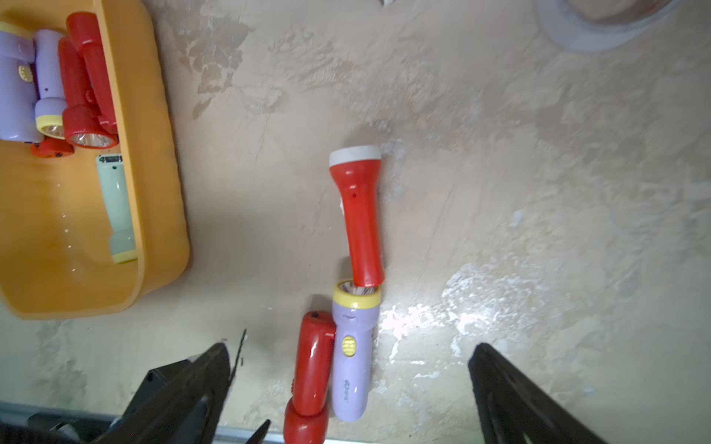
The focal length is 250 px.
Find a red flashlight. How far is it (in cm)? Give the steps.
Location: (354, 164)
Edges: (354, 146), (361, 287)
Span in the image = sqrt((361 - 354)^2 + (287 - 146)^2) = 141 px
Physical span ≈ 11.5 cm
Depth = focal length * physical span / span in the image = 250 * 11.5 / 141 = 20.4 cm
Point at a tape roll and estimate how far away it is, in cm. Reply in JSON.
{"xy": [581, 34], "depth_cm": 18.6}
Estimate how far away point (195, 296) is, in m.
0.320
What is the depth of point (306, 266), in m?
0.278
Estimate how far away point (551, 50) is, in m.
0.207
